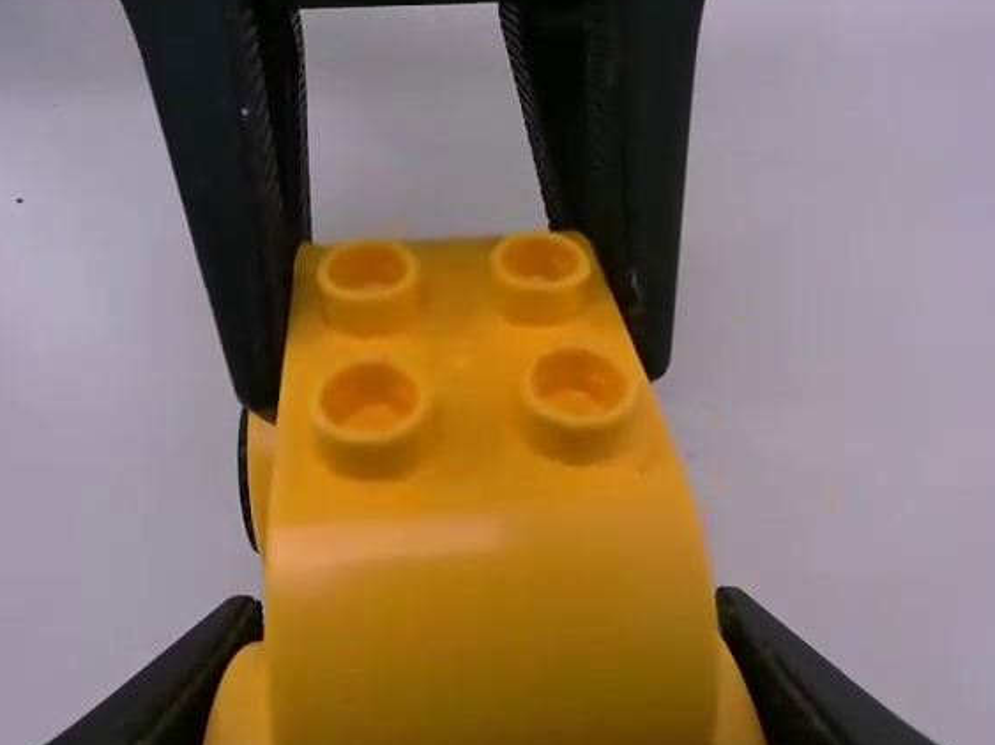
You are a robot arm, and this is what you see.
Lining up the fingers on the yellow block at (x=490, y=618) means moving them 0.000 meters to the right and 0.034 meters up.
